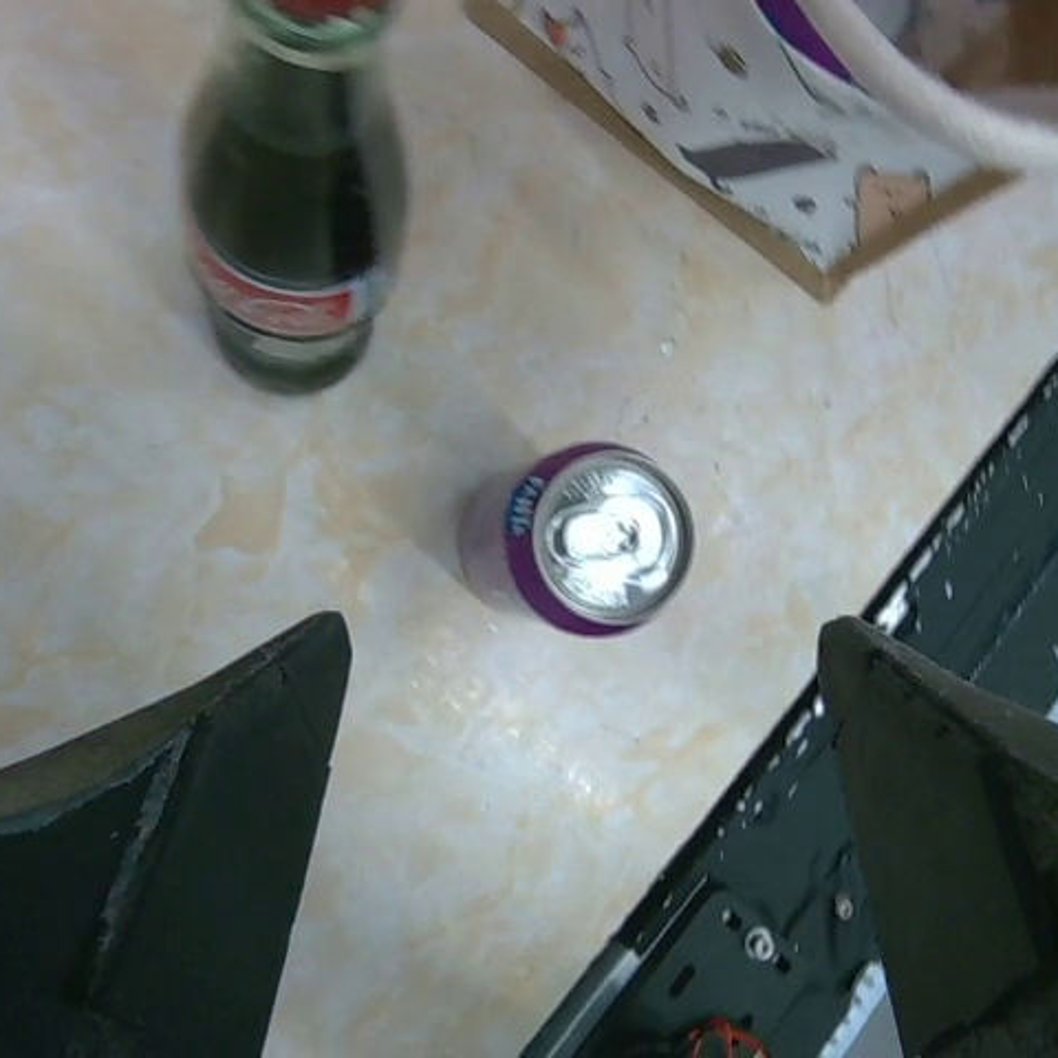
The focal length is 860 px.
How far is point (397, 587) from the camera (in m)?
0.363
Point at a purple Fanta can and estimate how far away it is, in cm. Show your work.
Position in the image: (580, 541)
Edges: (548, 622), (608, 443)
Size in the image = sqrt((608 - 548)^2 + (622 - 443)^2) = 189 px
Real size: about 6.0 cm
Depth = focal length * real size / size in the image = 860 * 6.0 / 189 = 27.3 cm
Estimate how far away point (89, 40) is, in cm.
33.1
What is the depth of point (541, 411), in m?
0.385
